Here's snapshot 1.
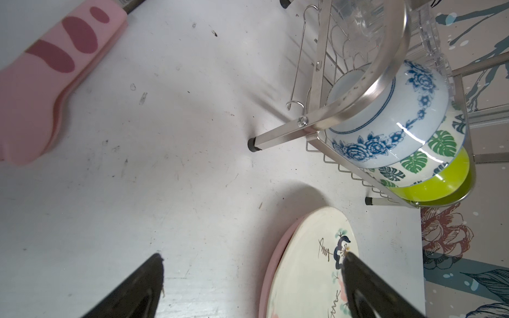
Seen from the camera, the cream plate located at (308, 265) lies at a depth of 242 millimeters.
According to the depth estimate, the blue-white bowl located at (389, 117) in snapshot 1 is 164 millimeters from the camera.
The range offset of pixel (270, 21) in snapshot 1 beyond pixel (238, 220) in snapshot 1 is 63 millimeters.
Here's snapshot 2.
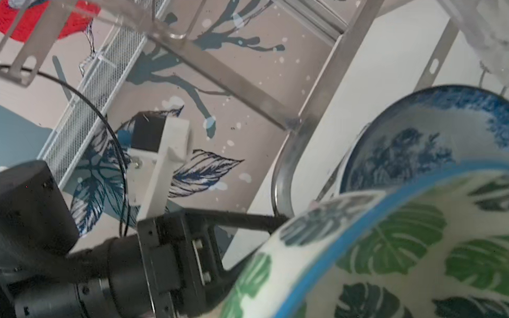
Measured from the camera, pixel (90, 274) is 238 millimeters away.
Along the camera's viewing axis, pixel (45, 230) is 223 millimeters out.
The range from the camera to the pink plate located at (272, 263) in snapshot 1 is 206 millimeters.
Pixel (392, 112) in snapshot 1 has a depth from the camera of 163 millimeters.
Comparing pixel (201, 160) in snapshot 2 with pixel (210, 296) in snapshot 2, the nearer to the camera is pixel (210, 296) in snapshot 2.
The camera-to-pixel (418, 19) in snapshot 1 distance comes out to 237 millimeters.
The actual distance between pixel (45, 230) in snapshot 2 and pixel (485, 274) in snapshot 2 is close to 238 millimeters.
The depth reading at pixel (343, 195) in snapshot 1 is 340 millimeters.
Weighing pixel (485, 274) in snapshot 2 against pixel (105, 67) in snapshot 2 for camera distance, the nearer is pixel (485, 274) in snapshot 2.
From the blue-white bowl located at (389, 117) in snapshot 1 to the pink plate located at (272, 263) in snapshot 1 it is 179 millimeters.
